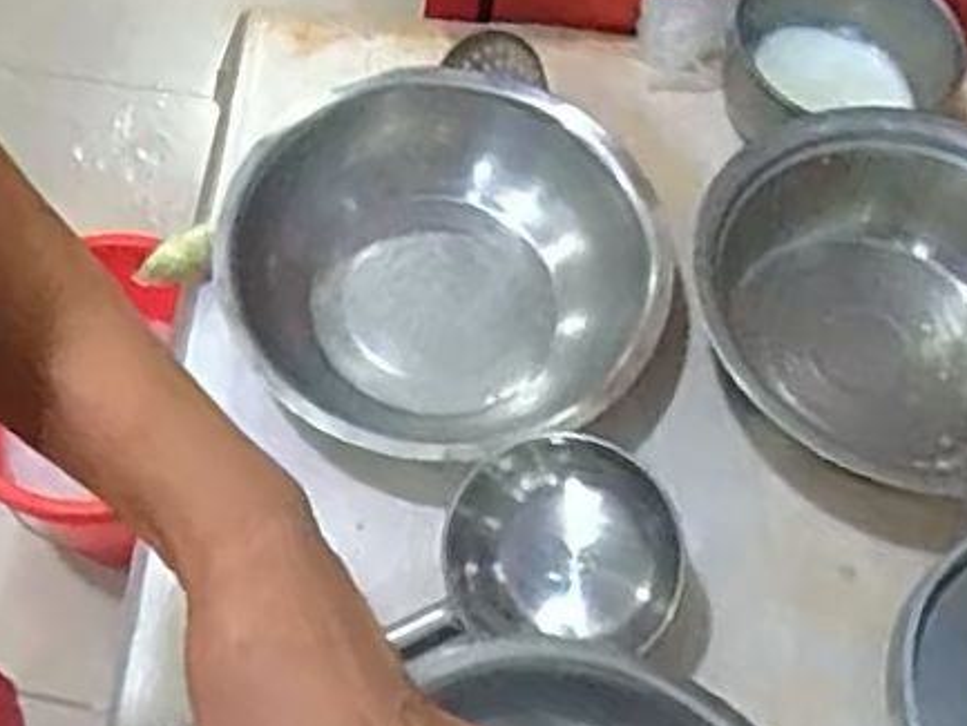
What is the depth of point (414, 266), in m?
0.901
